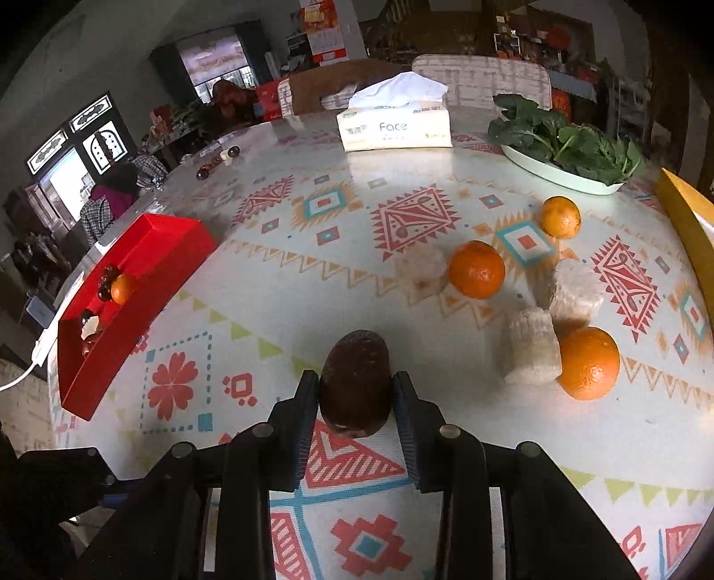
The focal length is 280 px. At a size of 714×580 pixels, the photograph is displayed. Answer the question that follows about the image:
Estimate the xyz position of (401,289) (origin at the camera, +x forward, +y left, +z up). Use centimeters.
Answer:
(16.4, -3.0, 1.1)

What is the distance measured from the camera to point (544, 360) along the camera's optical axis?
9.2 centimetres

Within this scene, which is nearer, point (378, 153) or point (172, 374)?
point (172, 374)

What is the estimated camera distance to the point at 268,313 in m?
0.18

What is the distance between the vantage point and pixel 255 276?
20.4 centimetres

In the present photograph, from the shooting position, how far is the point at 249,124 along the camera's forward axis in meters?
2.62

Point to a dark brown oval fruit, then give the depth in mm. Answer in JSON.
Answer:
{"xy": [355, 384], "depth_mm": 108}

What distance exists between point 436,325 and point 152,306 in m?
0.24

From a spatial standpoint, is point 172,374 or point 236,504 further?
point 172,374

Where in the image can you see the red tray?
(130,295)

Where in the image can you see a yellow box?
(690,223)

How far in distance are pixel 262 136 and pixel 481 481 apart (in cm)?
71.8

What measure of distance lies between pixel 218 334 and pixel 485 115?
0.53 metres

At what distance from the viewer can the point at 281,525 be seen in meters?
0.10

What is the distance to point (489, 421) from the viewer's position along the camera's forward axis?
0.11 m

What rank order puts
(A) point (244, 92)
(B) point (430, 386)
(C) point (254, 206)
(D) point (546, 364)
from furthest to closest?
(A) point (244, 92)
(C) point (254, 206)
(B) point (430, 386)
(D) point (546, 364)

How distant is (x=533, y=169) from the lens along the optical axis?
0.21 m

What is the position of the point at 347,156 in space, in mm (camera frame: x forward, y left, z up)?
(313, 6, 193)

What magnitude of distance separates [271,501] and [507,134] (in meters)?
0.36

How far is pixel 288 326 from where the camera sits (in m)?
0.17

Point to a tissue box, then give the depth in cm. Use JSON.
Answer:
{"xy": [395, 121], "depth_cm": 26.4}
